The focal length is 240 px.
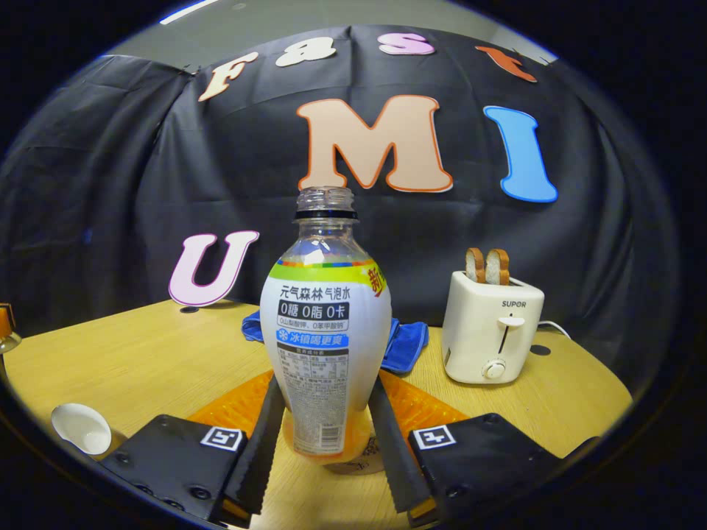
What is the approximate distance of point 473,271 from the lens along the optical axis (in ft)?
1.200

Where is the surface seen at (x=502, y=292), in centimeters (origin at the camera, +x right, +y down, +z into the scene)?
(19.9, 3.9, 26.7)

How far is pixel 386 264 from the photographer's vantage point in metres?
0.569

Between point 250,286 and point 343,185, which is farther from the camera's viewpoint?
point 250,286

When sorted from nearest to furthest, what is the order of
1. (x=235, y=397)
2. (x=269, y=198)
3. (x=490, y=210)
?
1. (x=235, y=397)
2. (x=490, y=210)
3. (x=269, y=198)

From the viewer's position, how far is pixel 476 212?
0.491 metres

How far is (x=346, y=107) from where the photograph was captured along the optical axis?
1.674ft

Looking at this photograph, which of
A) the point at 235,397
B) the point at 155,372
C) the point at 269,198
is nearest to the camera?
the point at 235,397

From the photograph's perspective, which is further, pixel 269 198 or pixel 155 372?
pixel 269 198

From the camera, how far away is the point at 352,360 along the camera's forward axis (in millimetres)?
91

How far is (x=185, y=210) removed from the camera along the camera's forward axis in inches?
26.34

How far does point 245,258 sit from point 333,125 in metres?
0.497

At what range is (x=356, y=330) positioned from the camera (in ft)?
0.293

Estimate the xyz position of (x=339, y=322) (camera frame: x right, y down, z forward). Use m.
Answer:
(-0.005, 0.025, 0.087)

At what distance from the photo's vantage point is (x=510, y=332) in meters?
0.260

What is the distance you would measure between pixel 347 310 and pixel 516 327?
294 mm

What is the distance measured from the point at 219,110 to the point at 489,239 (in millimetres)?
992

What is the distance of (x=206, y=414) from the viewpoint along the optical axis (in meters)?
0.072

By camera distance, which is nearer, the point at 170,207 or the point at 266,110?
the point at 266,110

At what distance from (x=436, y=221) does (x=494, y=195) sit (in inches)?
6.69

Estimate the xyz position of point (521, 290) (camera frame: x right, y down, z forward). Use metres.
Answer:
(0.235, 0.037, 0.267)

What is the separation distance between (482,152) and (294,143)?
19.30 inches

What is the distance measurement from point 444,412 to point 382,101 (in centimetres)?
70.6
